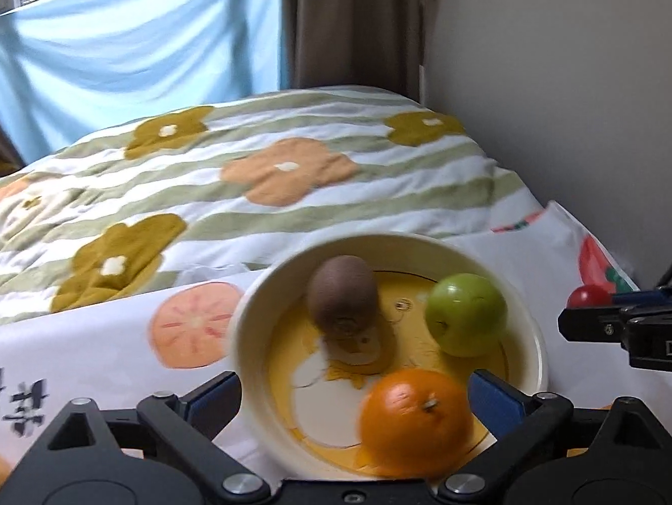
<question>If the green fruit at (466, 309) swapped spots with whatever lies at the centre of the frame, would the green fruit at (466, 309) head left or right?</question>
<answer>left</answer>
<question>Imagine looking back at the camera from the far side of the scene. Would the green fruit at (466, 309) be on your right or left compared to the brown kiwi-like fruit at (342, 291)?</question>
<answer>left</answer>
